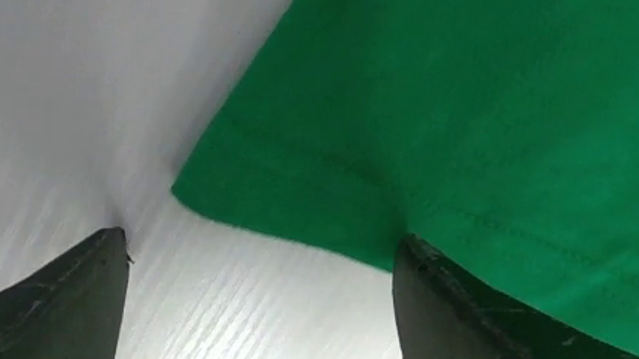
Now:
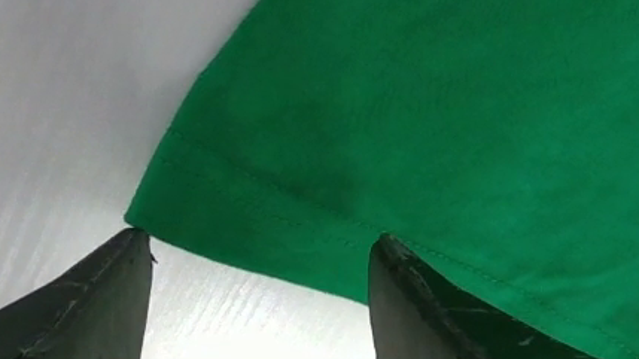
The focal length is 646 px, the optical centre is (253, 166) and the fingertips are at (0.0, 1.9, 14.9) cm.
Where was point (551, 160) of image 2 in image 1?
out of view
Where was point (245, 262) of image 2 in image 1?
[306, 240]
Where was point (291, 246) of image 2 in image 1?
[357, 226]
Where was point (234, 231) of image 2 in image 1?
[293, 212]
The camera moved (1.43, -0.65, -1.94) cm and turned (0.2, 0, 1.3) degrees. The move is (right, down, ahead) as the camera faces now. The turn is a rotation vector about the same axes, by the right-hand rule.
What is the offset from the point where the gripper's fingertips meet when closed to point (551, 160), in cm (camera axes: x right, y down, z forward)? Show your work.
In image 1: out of view, so can't triangulate
Estimated depth ≈ 16.0 cm
Right of the camera = (x - centre x) · depth / focal length = (551 - 253) · 16.0 / 646 = 7.4 cm
Down from the camera = (y - centre y) · depth / focal length = (160 - 166) · 16.0 / 646 = -0.1 cm
From the fingertips = (right, down, depth) - fingertips = (7.4, -0.1, 16.0) - (0.0, 1.9, 14.9) = (7.4, -2.0, 1.1) cm
Between the fingers? no
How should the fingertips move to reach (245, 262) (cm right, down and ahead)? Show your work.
In image 1: (306, 240)
Lens distortion: small
Without the rotation = (306, 240) rotated by (-0.2, 0, -1.3) degrees = (308, 241)
Disparity in x = 308 - 245 = 63 px
Pixels from centre = 308 - 253 = 55 px
Depth = (focal length · move right - pixels from centre · move ahead) / disparity = (646 · 1.43 - 55 · (-1.94)) / 63 = (923.78 - (-106.7)) / 63 = 1030.48 / 63 = 16.4 cm
Right of the camera = (x - centre x) · depth / focal length = (245 - 253) · 16.4 / 646 = -0.2 cm
Down from the camera = (y - centre y) · depth / focal length = (262 - 166) · 16.4 / 646 = 2.4 cm
From the fingertips = (right, down, depth) - fingertips = (-0.2, 2.4, 16.4) - (0.0, 1.9, 14.9) = (-0.2, 0.5, 1.5) cm
Between the fingers? maybe
